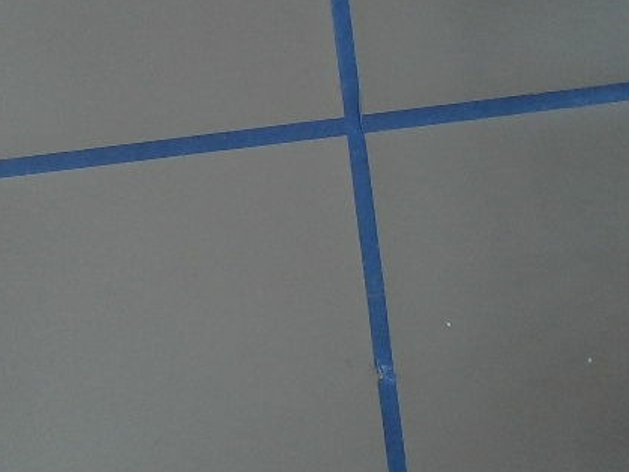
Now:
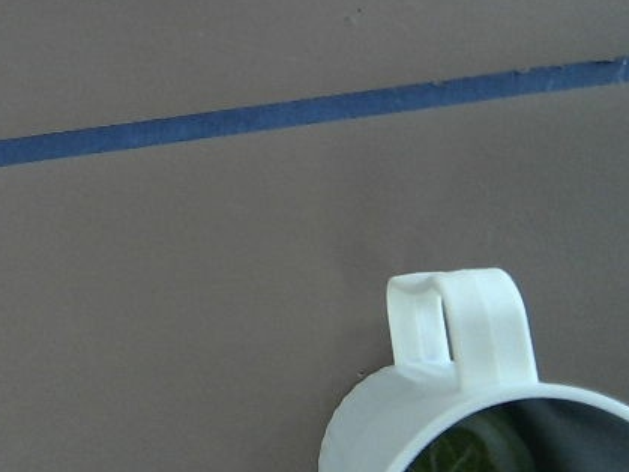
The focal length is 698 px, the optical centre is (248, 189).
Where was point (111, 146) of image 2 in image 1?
[562, 105]
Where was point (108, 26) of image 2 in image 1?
[559, 19]
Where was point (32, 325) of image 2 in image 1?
[512, 223]
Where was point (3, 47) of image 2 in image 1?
[486, 34]
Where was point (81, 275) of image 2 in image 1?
[543, 191]
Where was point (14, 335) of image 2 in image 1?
[500, 230]
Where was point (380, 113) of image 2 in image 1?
out of view
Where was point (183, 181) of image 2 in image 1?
[611, 129]
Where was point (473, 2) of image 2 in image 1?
out of view
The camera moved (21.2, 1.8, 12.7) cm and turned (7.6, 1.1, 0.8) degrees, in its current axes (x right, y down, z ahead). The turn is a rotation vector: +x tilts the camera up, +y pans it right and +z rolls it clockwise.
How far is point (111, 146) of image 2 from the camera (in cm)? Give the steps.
Same point in image 1: (562, 105)
Lens distortion: small
With the camera's turn undone = (562, 105) rotated by (-7.6, -1.1, -0.8) degrees = (543, 194)
Disparity in x = 543 - 111 = 432 px
Pixels from centre = 543 - 248 = 295 px
Depth = (focal length · move right - pixels from centre · move ahead) / disparity = (698 · 21.2 - 295 · 12.7) / 432 = (14797.6 - 3746.5) / 432 = 11051.1 / 432 = 25.6 cm
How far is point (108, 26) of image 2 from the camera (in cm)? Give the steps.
Same point in image 1: (559, 19)
Lens distortion: small
With the camera's turn undone = (559, 19) rotated by (-7.6, -1.1, -0.8) degrees = (534, 111)
Disparity in x = 534 - 108 = 426 px
Pixels from centre = 534 - 248 = 286 px
Depth = (focal length · move right - pixels from centre · move ahead) / disparity = (698 · 21.2 - 286 · 12.7) / 426 = (14797.6 - 3632.2) / 426 = 11165.4 / 426 = 26.2 cm
